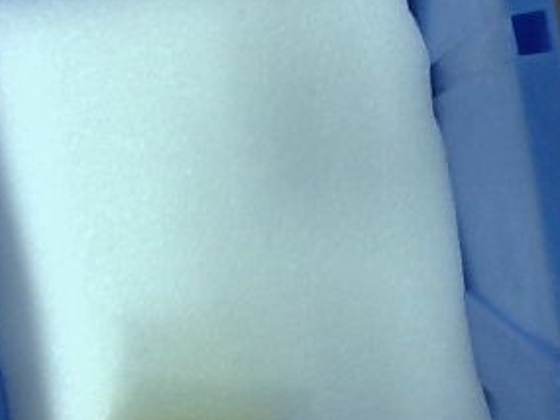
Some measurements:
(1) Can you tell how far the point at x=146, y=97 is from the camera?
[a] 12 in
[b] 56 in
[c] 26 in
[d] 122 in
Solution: a
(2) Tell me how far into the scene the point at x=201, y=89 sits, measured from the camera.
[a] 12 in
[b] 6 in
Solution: a
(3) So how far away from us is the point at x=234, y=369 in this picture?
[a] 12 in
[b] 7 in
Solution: a
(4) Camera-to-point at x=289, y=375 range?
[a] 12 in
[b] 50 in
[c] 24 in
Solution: a
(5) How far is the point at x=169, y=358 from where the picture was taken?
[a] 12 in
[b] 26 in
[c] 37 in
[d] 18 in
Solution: a
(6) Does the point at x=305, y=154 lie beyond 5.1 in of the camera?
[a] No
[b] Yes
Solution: b
